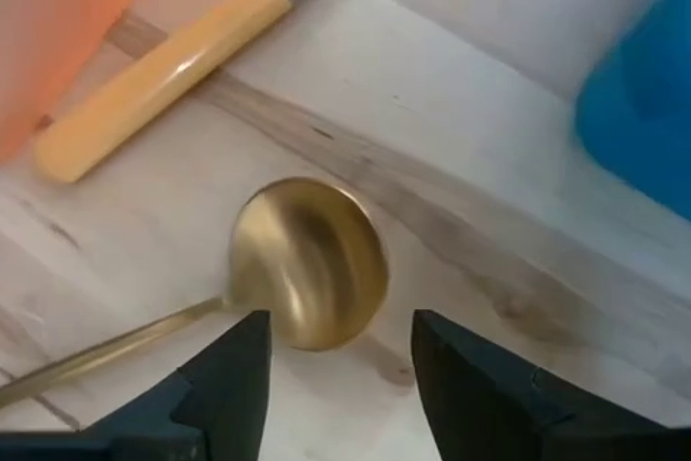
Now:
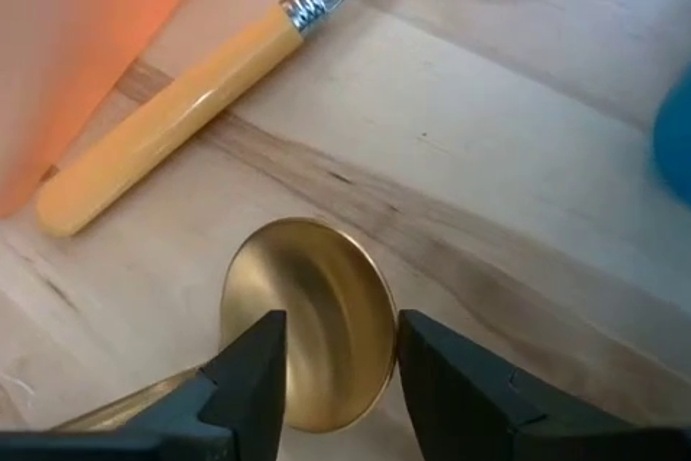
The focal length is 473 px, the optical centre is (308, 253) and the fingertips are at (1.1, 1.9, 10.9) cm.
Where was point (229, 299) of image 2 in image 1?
[239, 241]
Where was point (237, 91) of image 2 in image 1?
[229, 51]
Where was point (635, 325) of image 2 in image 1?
[555, 259]
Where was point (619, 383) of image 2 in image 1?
[538, 300]
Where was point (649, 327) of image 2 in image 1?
[566, 260]
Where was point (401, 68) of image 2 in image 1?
[375, 36]
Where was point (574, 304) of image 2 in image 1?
[510, 241]
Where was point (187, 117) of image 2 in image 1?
[179, 76]
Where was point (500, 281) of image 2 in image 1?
[456, 224]
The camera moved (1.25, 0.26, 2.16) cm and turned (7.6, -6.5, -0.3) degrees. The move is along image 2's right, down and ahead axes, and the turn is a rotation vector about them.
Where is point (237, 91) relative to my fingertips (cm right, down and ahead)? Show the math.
Same point in image 1: (229, 51)
Lens distortion: small
Without the rotation = (229, 51) rotated by (-7.6, 6.5, 0.3) degrees = (287, 123)
Disparity in x = 287 - 237 = 50 px
Pixels from centre = 287 - 308 = -21 px
Depth = (focal length * move right - pixels from centre * move ahead) / disparity = (473 * 1.25 - (-21) * 2.16) / 50 = (591.25 - (-45.36)) / 50 = 636.61 / 50 = 12.7 cm
Right of the camera = (x - centre x) * depth / focal length = (237 - 308) * 12.7 / 473 = -1.9 cm
Down from the camera = (y - centre y) * depth / focal length = (91 - 253) * 12.7 / 473 = -4.3 cm
From the fingertips = (right, down, depth) - fingertips = (-1.9, -4.3, 12.7) - (1.1, 1.9, 10.9) = (-3.0, -6.2, 1.8) cm
Between the fingers? no
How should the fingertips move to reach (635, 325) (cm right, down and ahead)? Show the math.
Same point in image 1: (555, 259)
Lens distortion: small
Without the rotation = (555, 259) rotated by (-7.6, 6.5, 0.3) degrees = (631, 327)
Disparity in x = 631 - 635 = -4 px, too small to triangulate
Depth ≈ 10.2 cm
Right of the camera ≈ 7.2 cm
Down from the camera ≈ 1.6 cm
From the fingertips = (right, down, depth) - fingertips = (7.2, 1.6, 10.2) - (1.1, 1.9, 10.9) = (6.1, -0.3, -0.7) cm
Between the fingers? no
